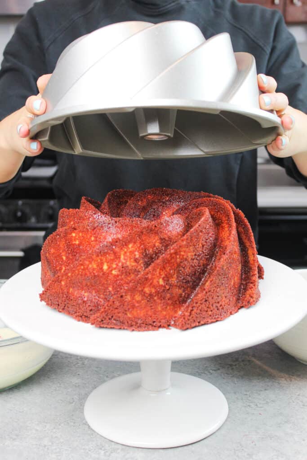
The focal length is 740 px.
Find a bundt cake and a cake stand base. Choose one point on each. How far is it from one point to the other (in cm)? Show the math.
Bundt cake: pixel (150, 260), depth ≈ 76.5 cm
Cake stand base: pixel (156, 408), depth ≈ 82.1 cm
Difference in the image plane ≈ 16.6 cm
Depth difference = 82.1 − 76.5 = 5.6 cm
Straight-line distance = √(difference in the image plane² + depth difference²) = √(16.6² + 5.6²) = 17.5 cm
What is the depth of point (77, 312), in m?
0.76
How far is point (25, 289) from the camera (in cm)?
82.7
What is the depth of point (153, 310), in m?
0.74
